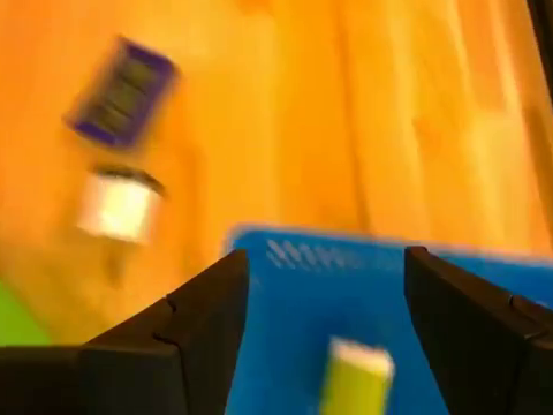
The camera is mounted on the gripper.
How much distance lies between the surface at 411,234 and the surface at 70,283, point to point?
=> Around 7.7 inches.
Along the viewing direction, how far away is the surface at 27,29?
=> Around 9.7 inches.
Depth to the surface at 70,283, please.
=> Around 8.4 inches.
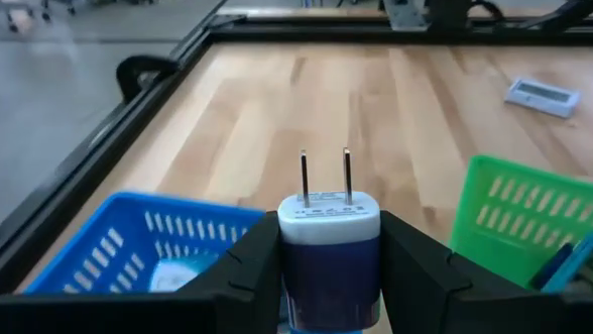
How much distance lies between the surface at 555,196 and the surface at 503,91, point to point?
=> Around 8.9 inches.
Along the viewing direction, how far away is the surface at 37,160?
=> Around 66.8 inches.
Depth to the surface at 151,42, please.
=> Around 111.2 inches.
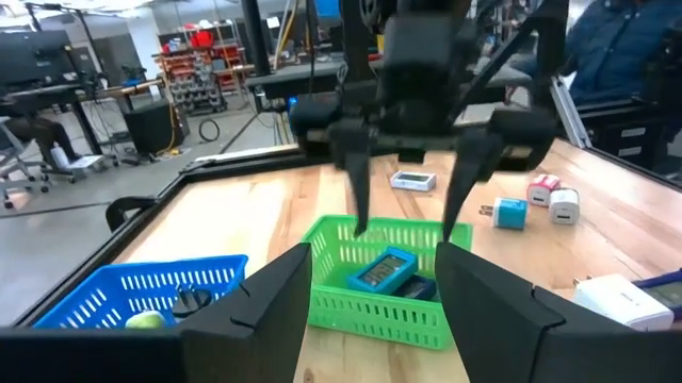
How much distance lies between the surface at 285,304 and the surface at 162,148, point to point?
=> Around 171.9 inches.
Along the viewing direction, how far away is the surface at 285,304?
=> Around 2.9 inches.
Depth to the surface at 11,221, please.
=> Around 116.6 inches.
